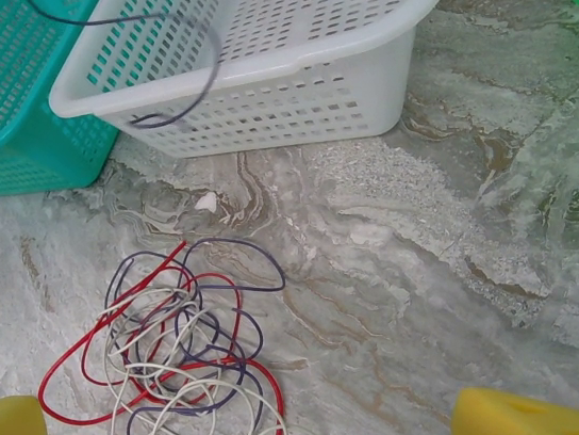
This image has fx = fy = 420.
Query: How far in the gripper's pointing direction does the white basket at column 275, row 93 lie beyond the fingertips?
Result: around 184 mm
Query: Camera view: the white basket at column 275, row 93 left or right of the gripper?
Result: right
